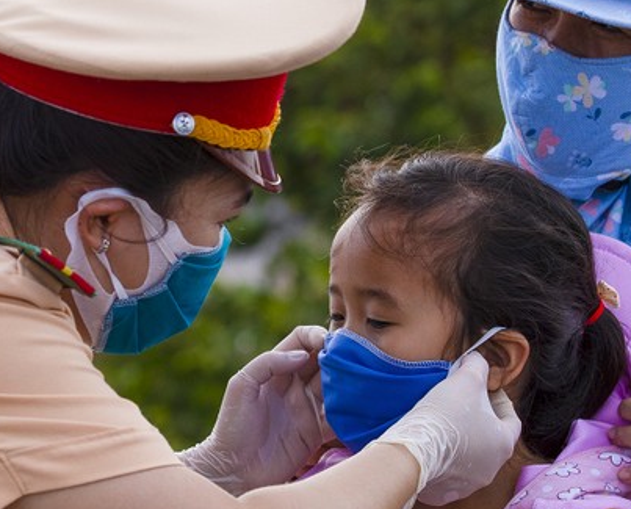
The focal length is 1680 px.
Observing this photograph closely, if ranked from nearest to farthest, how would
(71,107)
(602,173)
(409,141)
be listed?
(71,107)
(602,173)
(409,141)

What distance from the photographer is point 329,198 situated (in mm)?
8156

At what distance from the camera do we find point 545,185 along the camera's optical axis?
8.69ft

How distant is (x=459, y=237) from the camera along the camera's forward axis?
250cm

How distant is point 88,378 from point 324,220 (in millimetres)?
6251

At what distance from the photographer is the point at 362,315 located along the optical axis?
249 centimetres

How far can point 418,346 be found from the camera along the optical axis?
8.00 ft

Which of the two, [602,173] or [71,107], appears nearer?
[71,107]

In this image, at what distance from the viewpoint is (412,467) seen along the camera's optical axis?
2.14m

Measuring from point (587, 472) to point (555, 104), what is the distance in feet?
1.99

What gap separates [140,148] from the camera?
2.21 metres

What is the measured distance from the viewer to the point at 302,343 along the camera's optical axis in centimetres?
268

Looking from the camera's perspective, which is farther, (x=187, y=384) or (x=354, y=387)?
(x=187, y=384)

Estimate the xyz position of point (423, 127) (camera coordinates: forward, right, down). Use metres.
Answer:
(8.01, 0.51, -0.60)

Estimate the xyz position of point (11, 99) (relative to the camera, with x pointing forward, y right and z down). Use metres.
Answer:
(2.22, -0.40, -0.21)

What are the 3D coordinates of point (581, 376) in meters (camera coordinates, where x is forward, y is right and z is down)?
(2.54, 0.40, 0.18)

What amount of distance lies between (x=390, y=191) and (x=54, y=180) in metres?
0.59

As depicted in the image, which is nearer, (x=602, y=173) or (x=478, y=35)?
(x=602, y=173)

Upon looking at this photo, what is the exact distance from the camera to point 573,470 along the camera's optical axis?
2.42 metres

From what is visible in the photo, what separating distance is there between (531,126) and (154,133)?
0.75 meters

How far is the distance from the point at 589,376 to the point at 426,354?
0.27m

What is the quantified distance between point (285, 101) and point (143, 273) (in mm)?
6254

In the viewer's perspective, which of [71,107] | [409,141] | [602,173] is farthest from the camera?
[409,141]
